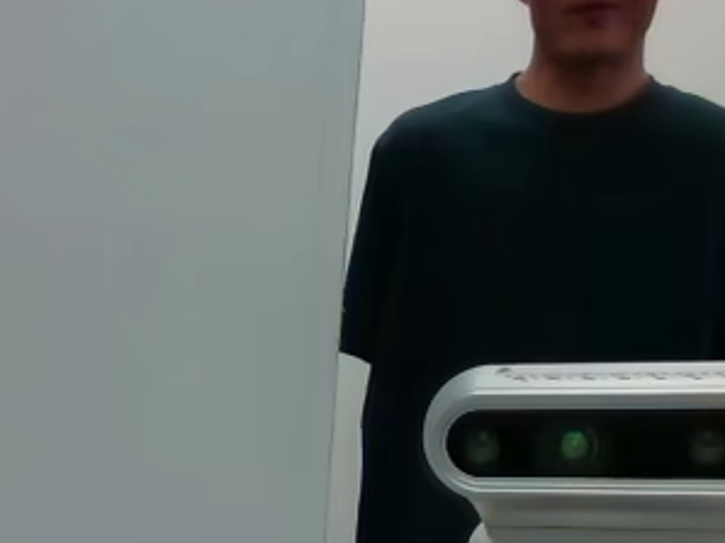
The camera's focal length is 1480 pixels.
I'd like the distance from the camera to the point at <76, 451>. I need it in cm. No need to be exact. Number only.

79

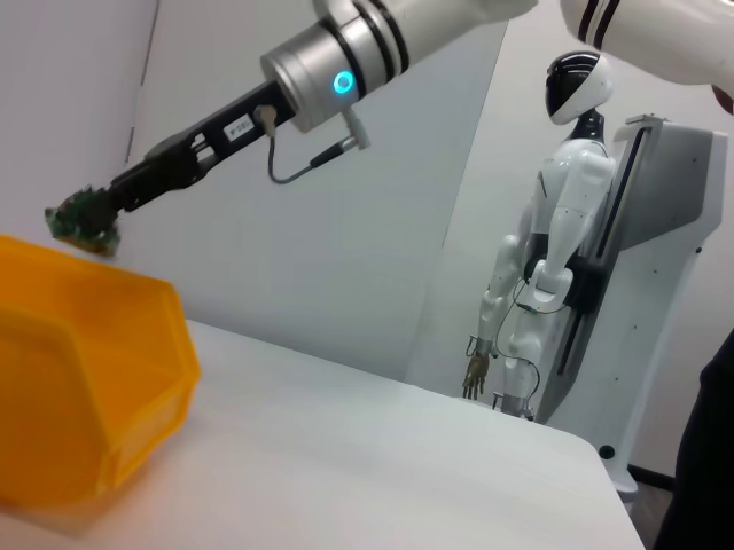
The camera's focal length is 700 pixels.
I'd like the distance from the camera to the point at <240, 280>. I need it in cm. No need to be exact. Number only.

87

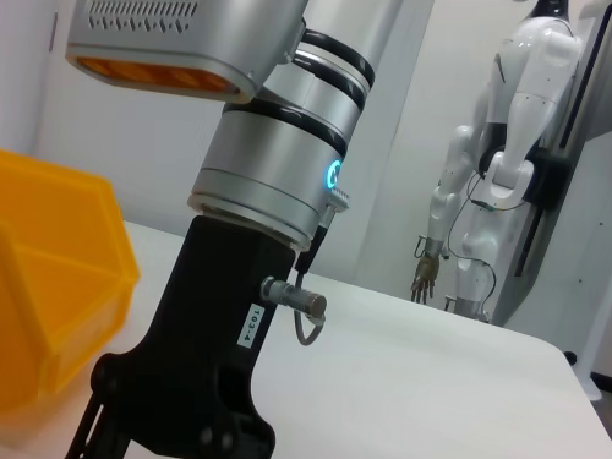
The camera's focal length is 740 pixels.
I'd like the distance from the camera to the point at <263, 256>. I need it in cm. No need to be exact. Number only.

28

